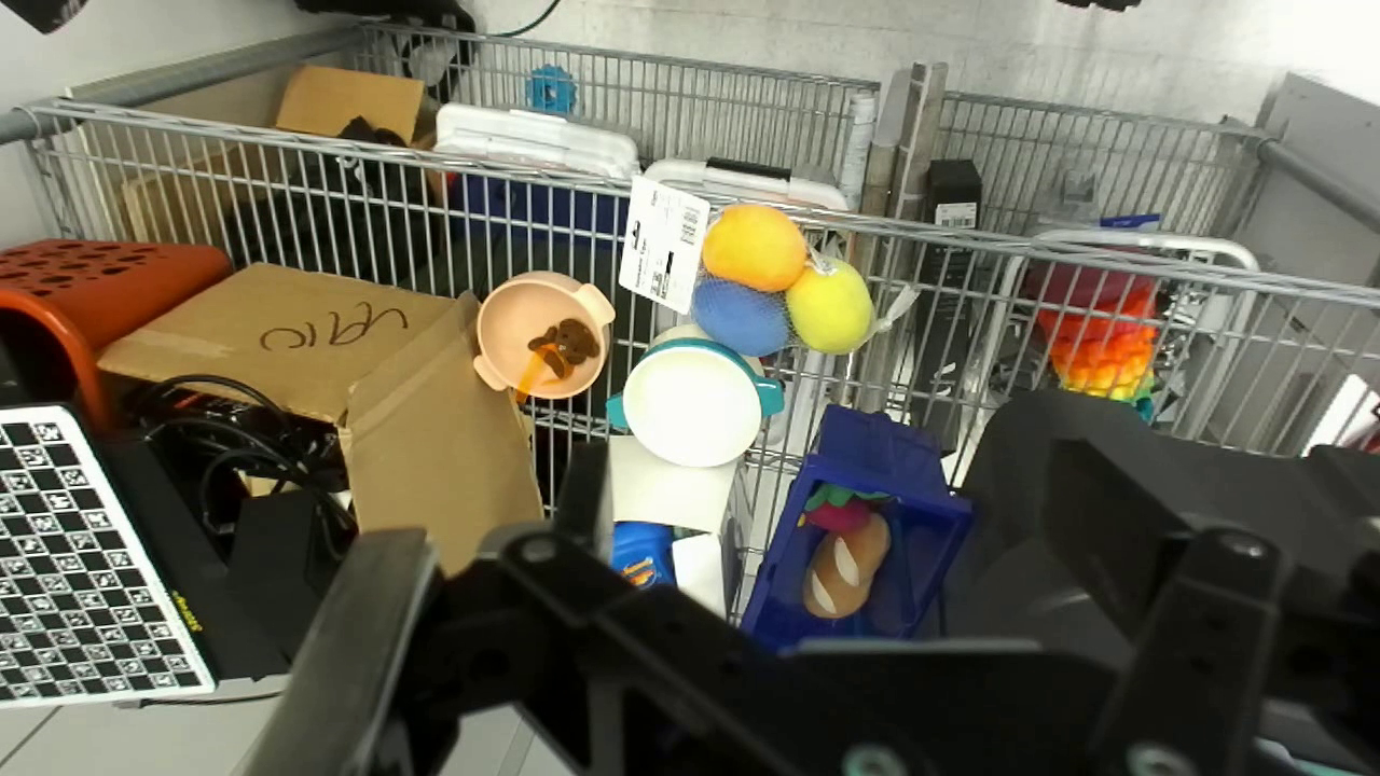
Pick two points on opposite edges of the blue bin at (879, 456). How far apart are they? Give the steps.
Physical size: about 13.4 cm
Opposite edges: (782, 512), (942, 581)
Size in the image = sqrt((942 - 782)^2 + (581 - 512)^2) = 174 px
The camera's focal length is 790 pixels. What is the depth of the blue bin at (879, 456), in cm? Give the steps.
Distance from the camera = focal length * physical size / size in the image = 790 * 13.4 / 174 = 60.8 cm
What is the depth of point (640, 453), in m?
0.77
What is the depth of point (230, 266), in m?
0.80
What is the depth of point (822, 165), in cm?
128.3
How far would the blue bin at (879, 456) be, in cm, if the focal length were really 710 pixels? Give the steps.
Distance from the camera = focal length * physical size / size in the image = 710 * 13.4 / 174 = 54.7 cm
